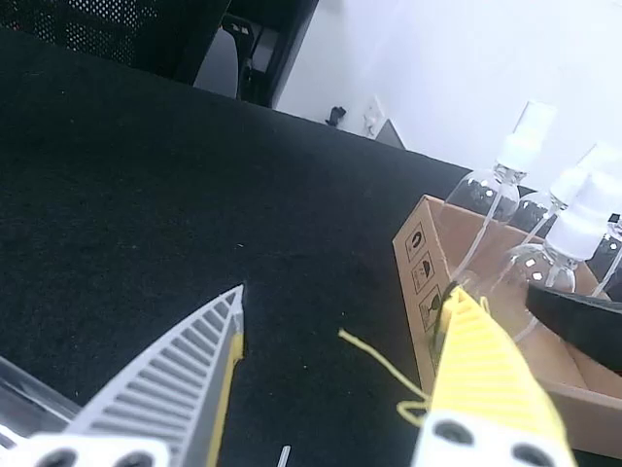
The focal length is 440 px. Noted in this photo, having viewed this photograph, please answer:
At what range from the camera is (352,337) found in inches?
11.25

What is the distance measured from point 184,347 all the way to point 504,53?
45.34 inches

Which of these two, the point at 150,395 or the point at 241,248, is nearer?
the point at 150,395

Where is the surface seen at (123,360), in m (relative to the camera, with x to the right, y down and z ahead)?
(-0.086, 0.065, 0.217)

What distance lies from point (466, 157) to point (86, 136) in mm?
996

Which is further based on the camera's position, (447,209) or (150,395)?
(447,209)

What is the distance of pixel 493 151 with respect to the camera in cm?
104.9

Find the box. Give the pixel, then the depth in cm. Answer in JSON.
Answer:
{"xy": [428, 273], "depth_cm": 30.3}

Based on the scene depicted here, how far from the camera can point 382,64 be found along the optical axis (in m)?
1.597

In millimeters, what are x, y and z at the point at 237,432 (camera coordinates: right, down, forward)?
(-30, 99, 214)

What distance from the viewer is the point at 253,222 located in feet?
1.093

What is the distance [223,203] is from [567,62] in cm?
86.2

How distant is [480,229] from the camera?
0.326 meters

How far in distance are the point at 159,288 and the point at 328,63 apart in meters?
1.590

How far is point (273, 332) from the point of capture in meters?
0.265

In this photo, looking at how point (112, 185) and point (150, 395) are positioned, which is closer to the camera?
point (150, 395)

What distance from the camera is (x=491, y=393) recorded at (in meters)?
0.088

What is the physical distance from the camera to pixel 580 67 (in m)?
0.852
